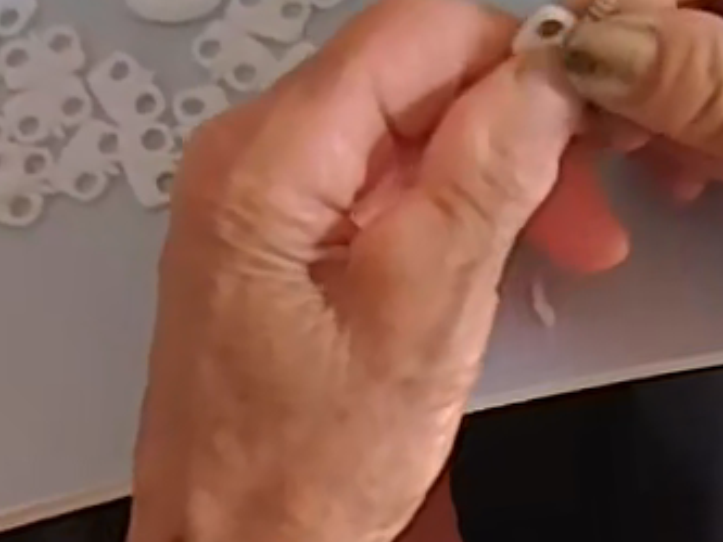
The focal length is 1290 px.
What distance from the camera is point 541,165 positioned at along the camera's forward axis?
0.22m

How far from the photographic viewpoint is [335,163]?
0.707 ft

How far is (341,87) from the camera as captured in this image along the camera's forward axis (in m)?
0.22

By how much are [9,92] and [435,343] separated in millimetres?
133

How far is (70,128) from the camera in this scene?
287 millimetres

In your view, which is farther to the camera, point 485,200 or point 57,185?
point 57,185

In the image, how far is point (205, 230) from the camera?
0.21 m

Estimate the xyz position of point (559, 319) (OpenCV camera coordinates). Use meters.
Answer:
(0.041, 0.010, 0.268)

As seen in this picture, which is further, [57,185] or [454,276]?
[57,185]

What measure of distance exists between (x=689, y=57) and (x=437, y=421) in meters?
0.07

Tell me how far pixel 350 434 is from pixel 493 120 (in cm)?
5.7

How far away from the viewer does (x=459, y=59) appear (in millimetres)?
225

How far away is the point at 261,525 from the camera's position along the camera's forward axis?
0.21 metres

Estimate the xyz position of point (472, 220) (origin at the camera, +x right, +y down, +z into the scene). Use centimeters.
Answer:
(1.8, -0.8, 21.2)

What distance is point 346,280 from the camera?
0.692 ft

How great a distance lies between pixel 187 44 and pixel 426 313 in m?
0.12

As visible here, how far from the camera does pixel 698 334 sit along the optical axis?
0.873 feet

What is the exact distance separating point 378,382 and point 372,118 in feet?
0.15

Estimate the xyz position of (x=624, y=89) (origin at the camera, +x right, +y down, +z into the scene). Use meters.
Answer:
(0.045, -0.031, 0.220)
